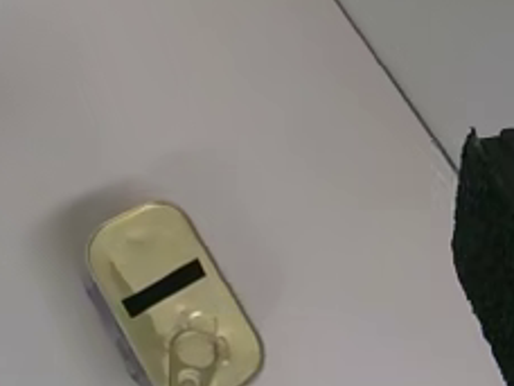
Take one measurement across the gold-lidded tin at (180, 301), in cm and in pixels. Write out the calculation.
Actual span ≈ 5.9 cm
Edges: (115, 339), (222, 278)
Apparent span = √((222 - 115)² + (339 - 278)²) = 123 px
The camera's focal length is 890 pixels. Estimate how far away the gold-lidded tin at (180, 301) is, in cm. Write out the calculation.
Depth = focal length × actual span / apparent span = 890 × 5.9 / 123 = 42.7 cm
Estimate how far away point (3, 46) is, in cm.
51.7
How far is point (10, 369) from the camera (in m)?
0.439
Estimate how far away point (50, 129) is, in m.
0.500
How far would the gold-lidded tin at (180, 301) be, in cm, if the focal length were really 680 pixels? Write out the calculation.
Depth = focal length × actual span / apparent span = 680 × 5.9 / 123 = 32.6 cm
